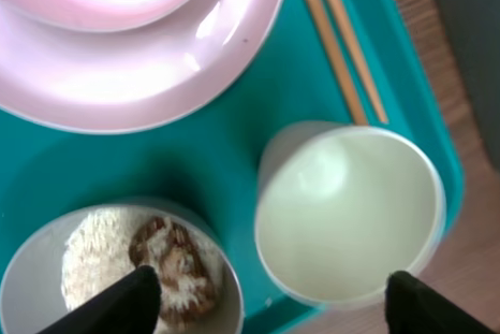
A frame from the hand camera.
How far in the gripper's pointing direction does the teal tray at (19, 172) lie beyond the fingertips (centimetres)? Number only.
10.7
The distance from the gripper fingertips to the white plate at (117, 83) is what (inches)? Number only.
5.8
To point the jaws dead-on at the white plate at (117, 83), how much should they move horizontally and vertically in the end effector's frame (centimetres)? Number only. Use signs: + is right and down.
[-8.5, -2.7]
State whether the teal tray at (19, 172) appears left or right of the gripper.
left
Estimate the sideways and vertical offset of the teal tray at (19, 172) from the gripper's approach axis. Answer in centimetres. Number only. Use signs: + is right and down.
[-14.8, 2.2]
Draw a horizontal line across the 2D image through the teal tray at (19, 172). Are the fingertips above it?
no
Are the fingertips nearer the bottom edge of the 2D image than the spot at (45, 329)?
no
